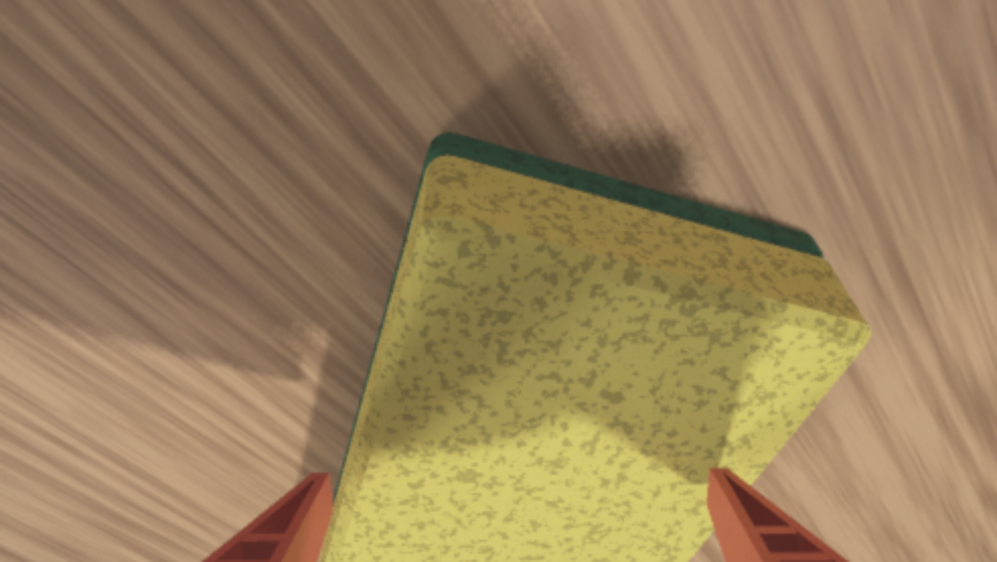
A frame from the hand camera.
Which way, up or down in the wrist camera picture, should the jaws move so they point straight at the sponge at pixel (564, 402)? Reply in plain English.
Up from the camera's view.

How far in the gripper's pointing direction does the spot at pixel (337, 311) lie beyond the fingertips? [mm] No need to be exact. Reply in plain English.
Around 20 mm forward.

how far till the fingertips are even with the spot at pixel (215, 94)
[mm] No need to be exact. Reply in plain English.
About 8 mm.

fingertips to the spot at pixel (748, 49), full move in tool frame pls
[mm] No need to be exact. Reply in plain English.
It needs 31 mm right, 63 mm up and 9 mm forward.

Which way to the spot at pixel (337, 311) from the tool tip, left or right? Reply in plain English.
Confirmed: left.

